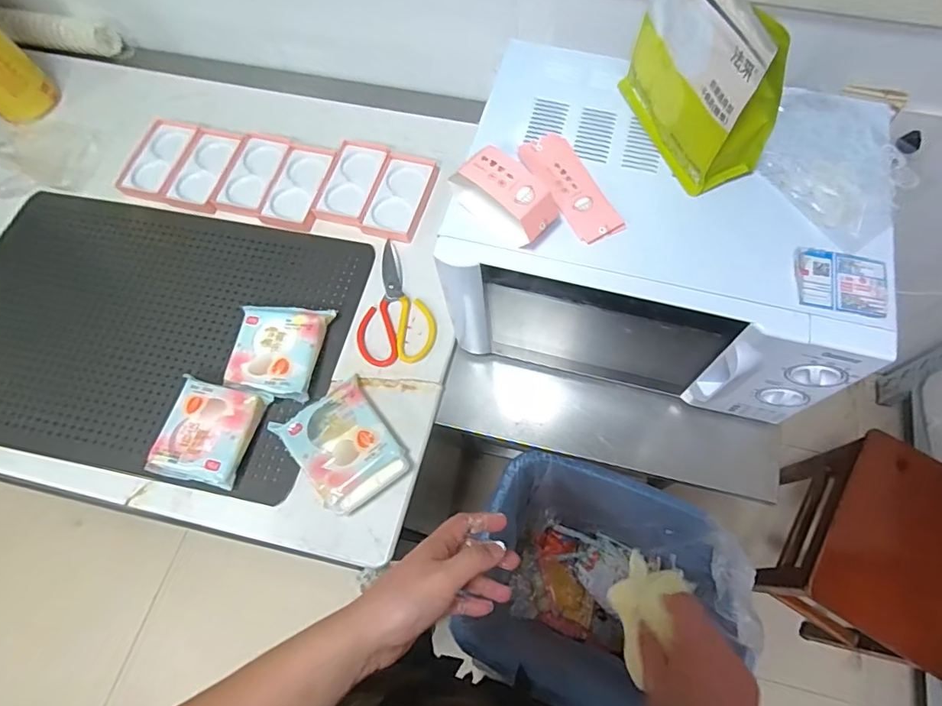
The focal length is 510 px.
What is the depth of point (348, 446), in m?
0.636
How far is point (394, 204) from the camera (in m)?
0.807
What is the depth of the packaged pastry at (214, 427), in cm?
65.0
